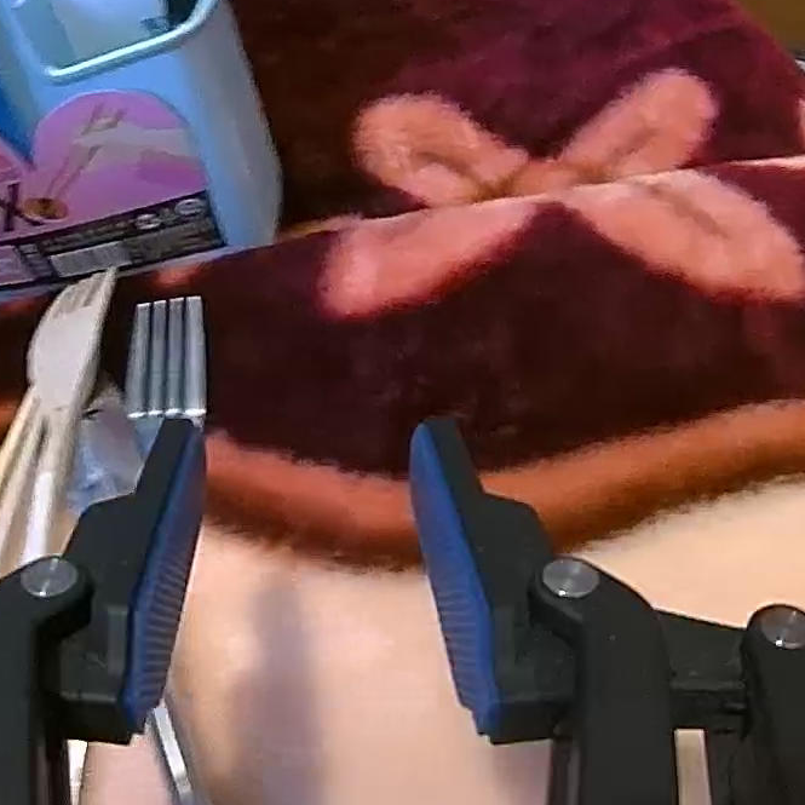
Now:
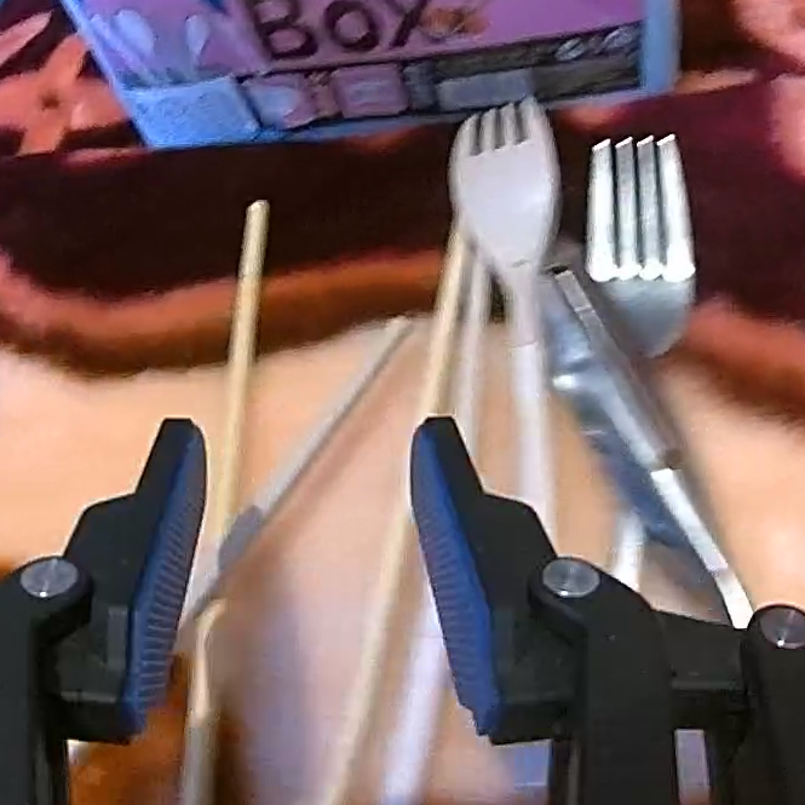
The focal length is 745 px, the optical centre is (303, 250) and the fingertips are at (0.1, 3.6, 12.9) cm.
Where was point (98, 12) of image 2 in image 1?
out of view
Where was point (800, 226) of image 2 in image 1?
[314, 365]
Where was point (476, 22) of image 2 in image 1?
[60, 207]
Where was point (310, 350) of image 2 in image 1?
out of view
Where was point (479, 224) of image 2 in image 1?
[40, 377]
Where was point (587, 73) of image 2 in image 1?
[172, 238]
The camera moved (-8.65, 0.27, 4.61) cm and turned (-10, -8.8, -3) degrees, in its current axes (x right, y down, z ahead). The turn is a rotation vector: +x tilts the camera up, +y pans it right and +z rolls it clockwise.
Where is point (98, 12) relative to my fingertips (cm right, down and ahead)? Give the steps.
Same point in image 1: out of view, so can't triangulate
Depth: about 21.4 cm
Right of the camera: about -6.3 cm
Down from the camera: about -7.3 cm
Offset = (right, down, depth) - fingertips = (-6.3, -7.3, 21.4) - (0.1, 3.6, 12.9) = (-6.4, -10.9, 8.5) cm
Between the fingers? no
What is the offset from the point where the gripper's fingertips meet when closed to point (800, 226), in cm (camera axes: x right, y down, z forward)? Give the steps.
Same point in image 1: (314, 365)
Lens distortion: too large to triangulate
Depth: about 14.9 cm
Right of the camera: about 11.9 cm
Down from the camera: about -0.6 cm
Offset = (right, down, depth) - fingertips = (11.9, -0.6, 14.9) - (0.1, 3.6, 12.9) = (11.8, -4.2, 2.0) cm
Between the fingers? no
